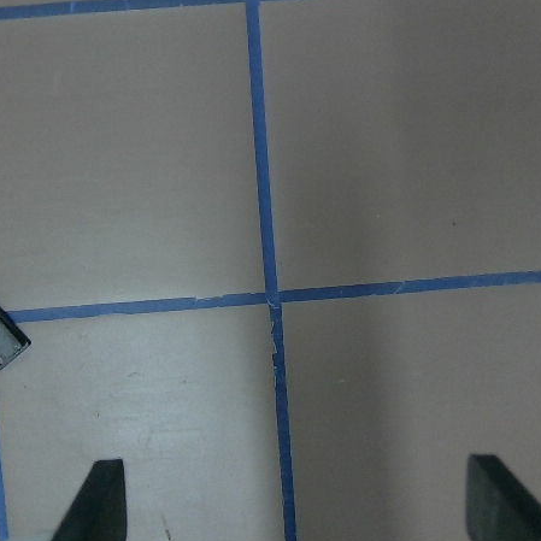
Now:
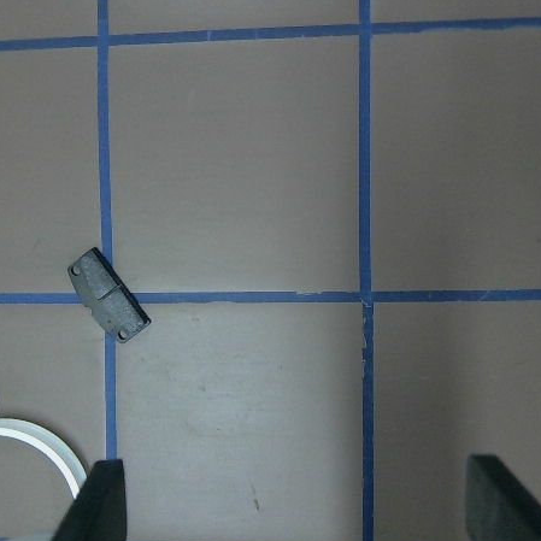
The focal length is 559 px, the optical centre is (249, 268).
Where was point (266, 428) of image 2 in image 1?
[173, 451]
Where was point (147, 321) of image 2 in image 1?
[26, 342]
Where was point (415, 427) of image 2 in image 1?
[334, 435]
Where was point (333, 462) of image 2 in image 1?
[248, 481]
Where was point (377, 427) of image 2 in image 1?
[294, 438]
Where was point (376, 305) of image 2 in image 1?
[284, 306]
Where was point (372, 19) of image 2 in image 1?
out of view
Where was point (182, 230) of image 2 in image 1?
[59, 236]
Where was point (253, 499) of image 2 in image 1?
[164, 530]
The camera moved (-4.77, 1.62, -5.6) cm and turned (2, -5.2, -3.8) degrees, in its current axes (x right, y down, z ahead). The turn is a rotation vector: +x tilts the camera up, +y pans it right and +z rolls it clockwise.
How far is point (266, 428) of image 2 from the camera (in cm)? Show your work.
Same point in image 1: (173, 451)
Lens distortion: small
With the camera's turn undone = (173, 451) rotated by (-2, 5.2, 3.8) degrees = (211, 467)
Parallax in x = 211 - 266 = -55 px
Pixels from centre = 211 - 249 = -38 px
Depth = (focal length · move right - pixels from centre · move ahead) / parallax = (559 · (-4.77) - (-38) · (-5.6)) / (-55) = (-2666.43 - 212.8) / (-55) = -2879.23 / (-55) = 52.3 cm
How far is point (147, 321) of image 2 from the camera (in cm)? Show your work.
Same point in image 1: (26, 342)
Lens distortion: small
With the camera's turn undone = (26, 342) rotated by (-2, 5.2, 3.8) degrees = (77, 346)
Parallax in x = 77 - 147 = -70 px
Pixels from centre = 77 - 249 = -172 px
Depth = (focal length · move right - pixels from centre · move ahead) / parallax = (559 · (-4.77) - (-172) · (-5.6)) / (-70) = (-2666.43 - 963.2) / (-70) = -3629.63 / (-70) = 51.9 cm
